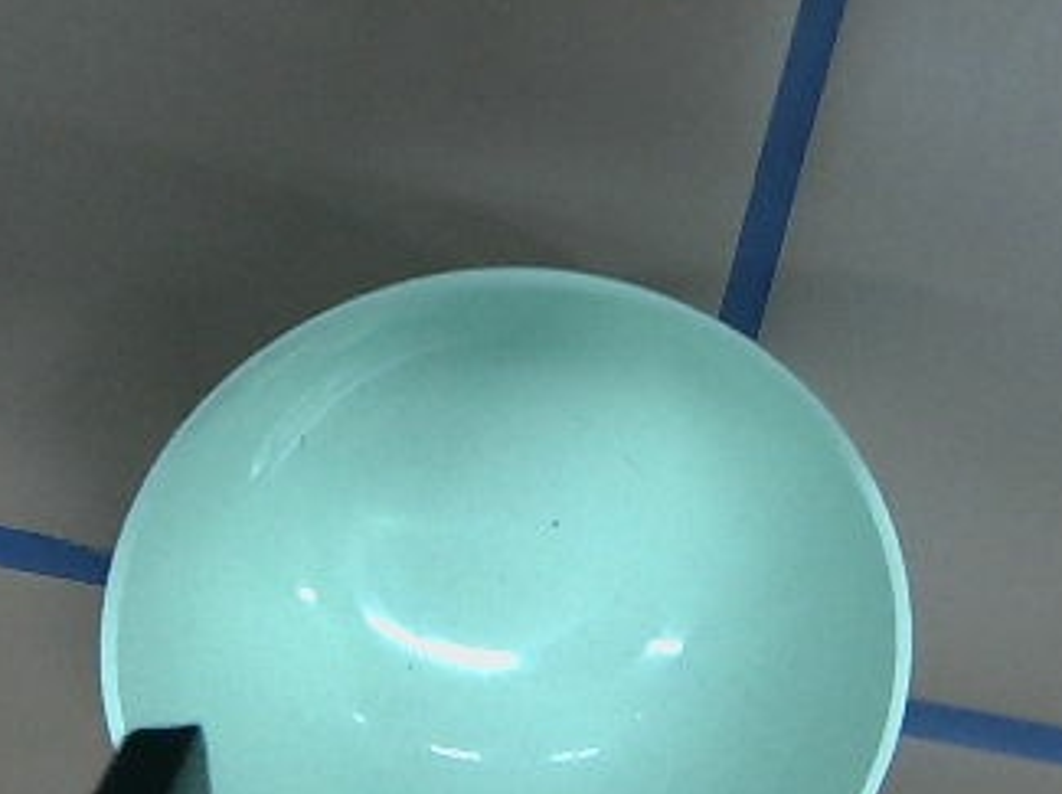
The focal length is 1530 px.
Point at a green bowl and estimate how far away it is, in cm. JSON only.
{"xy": [514, 638], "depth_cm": 34.2}
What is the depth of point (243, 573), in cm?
31.8
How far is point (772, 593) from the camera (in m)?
0.32
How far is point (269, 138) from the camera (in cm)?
33.3
